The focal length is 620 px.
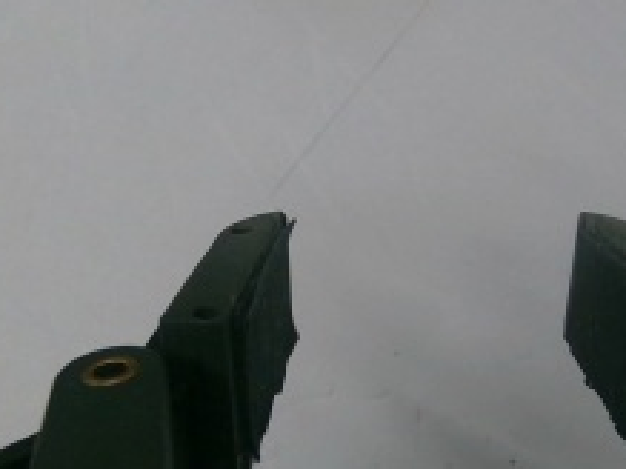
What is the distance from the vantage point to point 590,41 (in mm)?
198

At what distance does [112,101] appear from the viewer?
0.247m

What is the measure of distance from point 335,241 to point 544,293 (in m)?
0.060

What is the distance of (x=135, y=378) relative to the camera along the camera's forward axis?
6.9 centimetres

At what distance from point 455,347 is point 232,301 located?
8.8 centimetres

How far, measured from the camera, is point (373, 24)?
0.232 metres

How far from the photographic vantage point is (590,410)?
13.2 cm

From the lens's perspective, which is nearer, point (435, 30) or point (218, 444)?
point (218, 444)

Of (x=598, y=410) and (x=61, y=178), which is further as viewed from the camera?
(x=61, y=178)

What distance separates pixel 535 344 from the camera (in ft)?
0.474

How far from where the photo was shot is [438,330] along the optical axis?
15.4cm

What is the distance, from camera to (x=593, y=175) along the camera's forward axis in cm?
16.7

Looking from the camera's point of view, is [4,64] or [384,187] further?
[4,64]

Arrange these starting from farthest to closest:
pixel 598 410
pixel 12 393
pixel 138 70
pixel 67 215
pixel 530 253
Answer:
pixel 138 70
pixel 67 215
pixel 12 393
pixel 530 253
pixel 598 410

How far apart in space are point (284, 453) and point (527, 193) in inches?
3.75

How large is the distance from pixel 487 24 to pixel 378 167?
7.3 cm

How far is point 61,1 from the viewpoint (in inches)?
11.89

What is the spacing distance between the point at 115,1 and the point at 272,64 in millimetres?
100

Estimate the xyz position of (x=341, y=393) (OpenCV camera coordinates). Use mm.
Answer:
(7, 39, 152)

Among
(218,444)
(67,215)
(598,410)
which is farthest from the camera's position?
(67,215)

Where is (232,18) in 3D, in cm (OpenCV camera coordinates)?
(-3.1, -8.7, 25.8)

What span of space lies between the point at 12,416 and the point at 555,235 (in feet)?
0.503

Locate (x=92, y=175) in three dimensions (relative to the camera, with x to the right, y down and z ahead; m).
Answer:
(-0.075, -0.020, 0.225)
